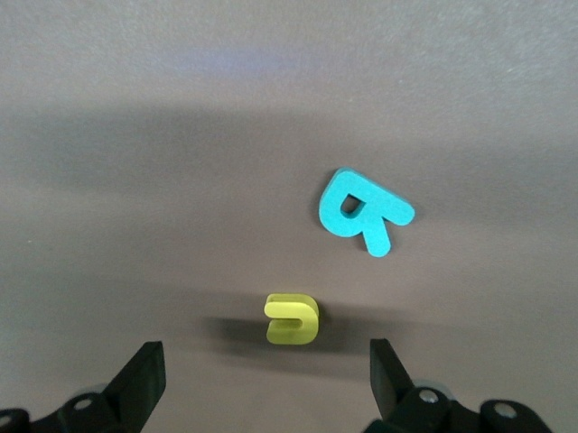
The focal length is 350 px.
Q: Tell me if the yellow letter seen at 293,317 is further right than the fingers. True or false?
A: true
